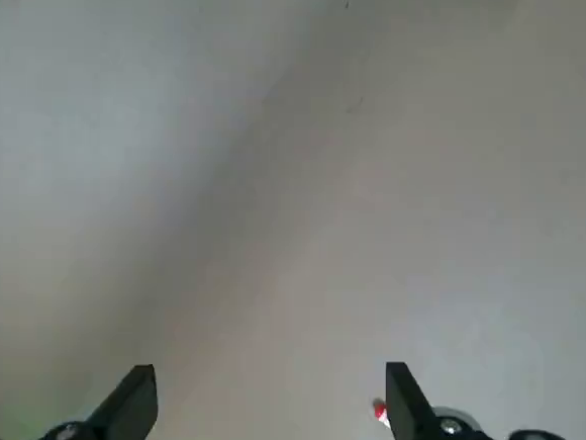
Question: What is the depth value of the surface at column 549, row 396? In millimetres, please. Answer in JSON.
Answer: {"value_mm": 394}

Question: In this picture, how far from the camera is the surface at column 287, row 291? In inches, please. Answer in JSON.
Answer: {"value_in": 17.1}

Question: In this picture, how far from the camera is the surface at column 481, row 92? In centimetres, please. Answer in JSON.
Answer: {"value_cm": 37.6}

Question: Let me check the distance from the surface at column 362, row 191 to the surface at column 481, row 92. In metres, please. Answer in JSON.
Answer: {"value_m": 0.147}

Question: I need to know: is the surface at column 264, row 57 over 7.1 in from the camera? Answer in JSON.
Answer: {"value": true}

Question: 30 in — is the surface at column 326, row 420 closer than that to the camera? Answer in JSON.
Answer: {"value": true}

